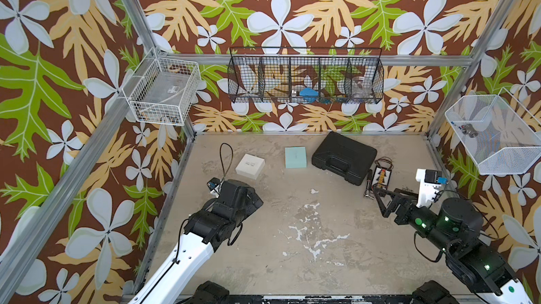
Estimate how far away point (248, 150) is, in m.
1.17
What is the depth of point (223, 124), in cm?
123.8
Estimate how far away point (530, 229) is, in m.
0.72
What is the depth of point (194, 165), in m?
1.14
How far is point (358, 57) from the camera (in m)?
0.94
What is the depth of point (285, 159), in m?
1.09
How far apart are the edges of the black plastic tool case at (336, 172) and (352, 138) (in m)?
0.18
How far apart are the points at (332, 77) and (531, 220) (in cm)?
78.4
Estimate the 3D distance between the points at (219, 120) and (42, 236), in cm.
80.1
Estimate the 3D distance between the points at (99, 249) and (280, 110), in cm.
82.0
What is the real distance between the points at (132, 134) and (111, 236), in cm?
32.9
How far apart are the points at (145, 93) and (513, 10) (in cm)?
123.3
